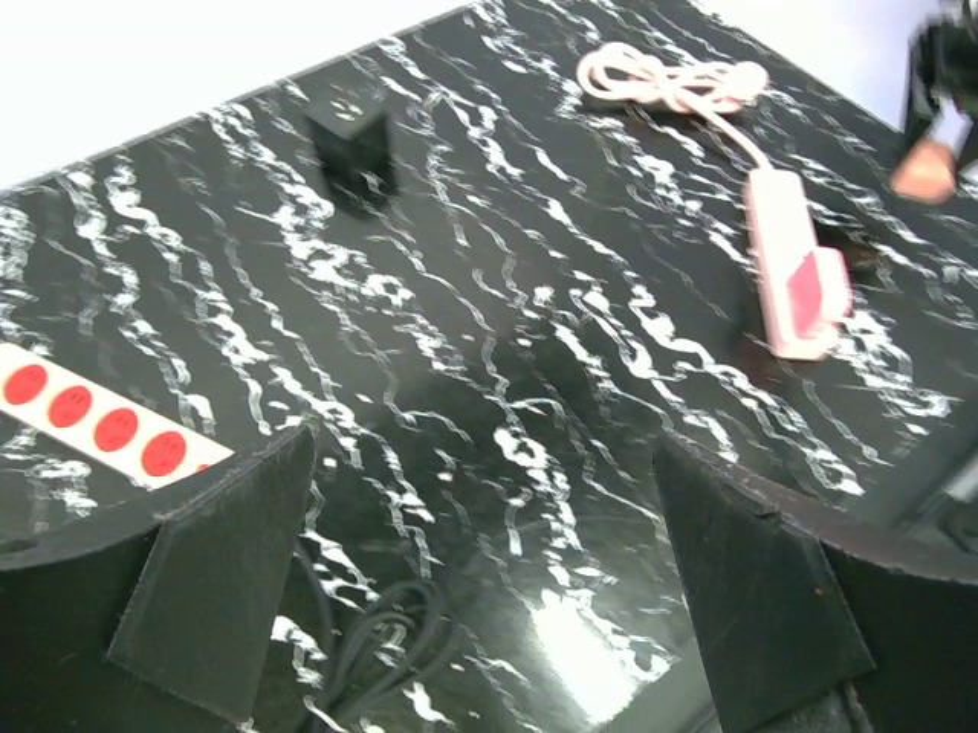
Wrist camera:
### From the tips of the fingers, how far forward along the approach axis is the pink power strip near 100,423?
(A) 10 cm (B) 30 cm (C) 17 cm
(C) 17 cm

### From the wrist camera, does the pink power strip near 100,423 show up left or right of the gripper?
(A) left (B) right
(A) left

